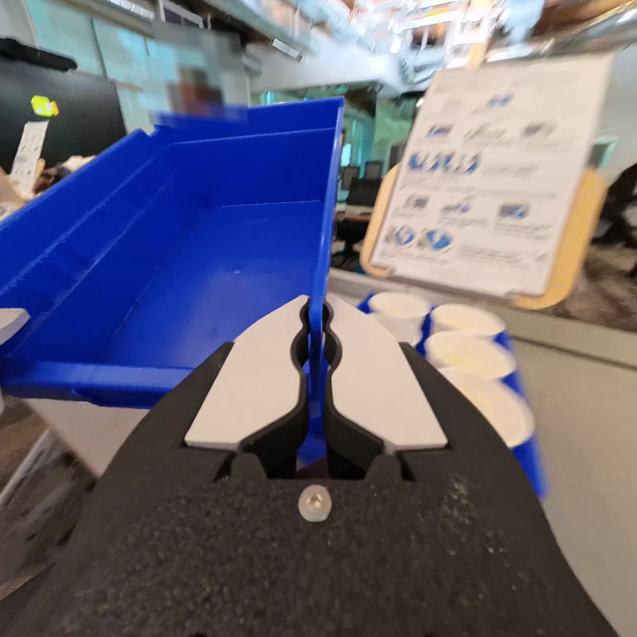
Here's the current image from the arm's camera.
(1) Next, the distance between the spot at pixel (576, 318) and the printed sheet at (482, 179). (in cm)
Solution: A straight line from the spot at pixel (576, 318) to the printed sheet at (482, 179) would be 258.0cm long.
(2) Distance from camera: which is greater, the printed sheet at (482, 179) or the spot at pixel (561, 452)?
Solution: Between the printed sheet at (482, 179) and the spot at pixel (561, 452), the greater distance from the camera belongs to the printed sheet at (482, 179).
(3) Depth estimate for the spot at pixel (250, 236), please. (in cm)
Solution: From where the picture was taken, the spot at pixel (250, 236) is about 30.4cm away.
